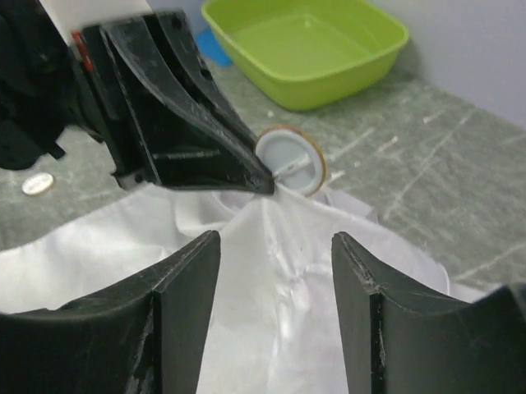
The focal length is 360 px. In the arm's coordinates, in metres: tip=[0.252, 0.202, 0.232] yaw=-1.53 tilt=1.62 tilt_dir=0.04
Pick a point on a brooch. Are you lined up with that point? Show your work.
Brooch: pixel (292, 160)
Where the gripper would land, going straight down: (296, 389)
Offset right in the picture ≈ 0.007 m
Offset up in the picture ≈ 0.056 m
Picture right, in the arm's axes = (cos(yaw), sin(yaw)) = (cos(-1.53), sin(-1.53)) = (0.041, -0.999)
Picture up, in the arm's axes = (-sin(yaw), cos(yaw)) = (0.999, 0.041)
Move = offset right × picture right + offset up × picture up = 0.007 × (0.041, -0.999) + 0.056 × (0.999, 0.041) = (0.056, -0.005) m
New position = tip + move = (0.252, 0.202) + (0.056, -0.005) = (0.308, 0.197) m
Distance to move = √(0.056² + (-0.005)²) = 0.056 m
Lined up (within 0.02 m)? 0.056 ≥ 0.02, so no
